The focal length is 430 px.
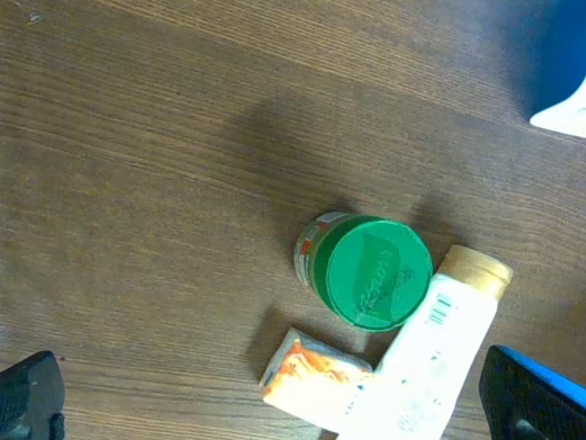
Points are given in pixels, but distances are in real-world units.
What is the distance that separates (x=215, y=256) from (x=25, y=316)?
136 millimetres

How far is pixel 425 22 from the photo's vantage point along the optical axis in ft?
1.094

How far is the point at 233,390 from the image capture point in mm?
318

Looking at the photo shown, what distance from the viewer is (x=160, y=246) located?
0.299 meters

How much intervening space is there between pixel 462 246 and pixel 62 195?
290 mm

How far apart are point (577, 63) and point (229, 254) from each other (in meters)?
0.285

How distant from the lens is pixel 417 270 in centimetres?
25.2

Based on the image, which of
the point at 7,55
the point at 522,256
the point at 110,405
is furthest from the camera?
the point at 522,256

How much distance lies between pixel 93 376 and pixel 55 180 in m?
0.141

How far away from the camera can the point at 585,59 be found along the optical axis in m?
0.302

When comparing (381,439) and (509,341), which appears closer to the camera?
(381,439)

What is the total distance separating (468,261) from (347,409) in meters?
0.140

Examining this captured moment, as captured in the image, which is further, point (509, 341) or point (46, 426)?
point (509, 341)

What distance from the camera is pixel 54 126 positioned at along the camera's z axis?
10.97 inches

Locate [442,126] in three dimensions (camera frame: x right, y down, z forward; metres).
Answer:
(0.118, -0.074, 0.342)

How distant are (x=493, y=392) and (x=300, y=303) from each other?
23.7 centimetres

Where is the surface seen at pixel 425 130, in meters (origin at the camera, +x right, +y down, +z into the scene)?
(0.104, -0.070, 0.339)

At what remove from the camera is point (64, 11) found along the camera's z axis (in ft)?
0.905

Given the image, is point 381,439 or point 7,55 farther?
point 381,439

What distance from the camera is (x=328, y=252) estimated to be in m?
0.244

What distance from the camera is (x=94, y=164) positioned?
286 mm

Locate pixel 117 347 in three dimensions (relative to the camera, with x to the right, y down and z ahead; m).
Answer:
(-0.126, 0.091, 0.297)

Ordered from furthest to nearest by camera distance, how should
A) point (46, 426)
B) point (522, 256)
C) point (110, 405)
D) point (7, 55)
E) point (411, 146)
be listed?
point (522, 256)
point (411, 146)
point (110, 405)
point (7, 55)
point (46, 426)
